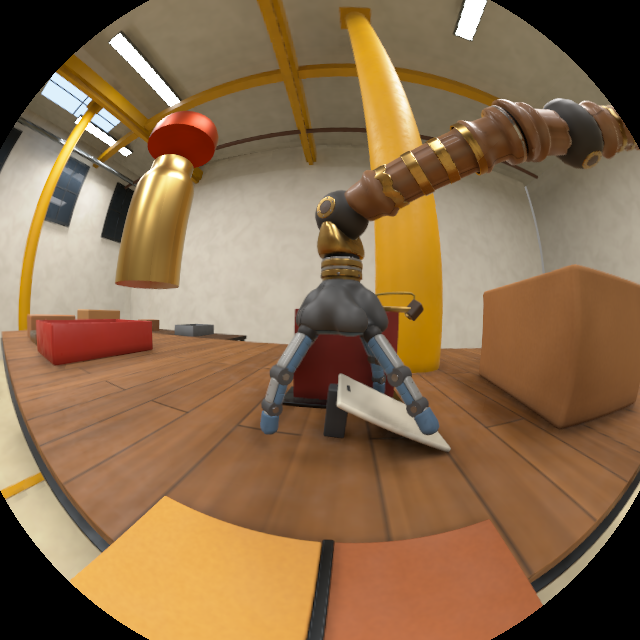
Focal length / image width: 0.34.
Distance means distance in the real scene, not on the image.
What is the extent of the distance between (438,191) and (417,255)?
4.90 metres

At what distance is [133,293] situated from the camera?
478.4 centimetres

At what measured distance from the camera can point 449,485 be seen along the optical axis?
0.15 m

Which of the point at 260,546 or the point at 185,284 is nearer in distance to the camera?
the point at 260,546

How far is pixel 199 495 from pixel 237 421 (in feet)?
0.56

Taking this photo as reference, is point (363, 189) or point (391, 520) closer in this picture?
point (391, 520)

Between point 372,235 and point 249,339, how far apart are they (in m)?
3.30

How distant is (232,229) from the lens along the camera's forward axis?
4.40 metres

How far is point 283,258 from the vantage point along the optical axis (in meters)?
4.28

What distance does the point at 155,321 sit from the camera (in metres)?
2.78

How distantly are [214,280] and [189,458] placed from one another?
16.137 ft

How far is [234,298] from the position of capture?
4405mm

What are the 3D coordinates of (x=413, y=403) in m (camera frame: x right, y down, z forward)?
(0.099, 0.089, 0.206)

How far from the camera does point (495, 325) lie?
0.47 metres

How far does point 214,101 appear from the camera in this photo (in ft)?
7.84

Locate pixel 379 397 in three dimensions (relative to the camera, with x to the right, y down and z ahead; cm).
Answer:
(9.1, 11.9, 31.2)

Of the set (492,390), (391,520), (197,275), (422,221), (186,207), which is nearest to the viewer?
(391,520)

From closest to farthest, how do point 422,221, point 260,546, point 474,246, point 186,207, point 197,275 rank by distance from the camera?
point 260,546, point 186,207, point 422,221, point 474,246, point 197,275

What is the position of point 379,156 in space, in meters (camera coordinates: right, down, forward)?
(0.241, -0.663, 0.690)

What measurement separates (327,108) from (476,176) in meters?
4.03

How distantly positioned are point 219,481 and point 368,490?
151mm

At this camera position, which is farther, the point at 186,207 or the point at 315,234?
the point at 315,234

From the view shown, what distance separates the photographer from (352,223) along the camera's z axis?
27.5 cm
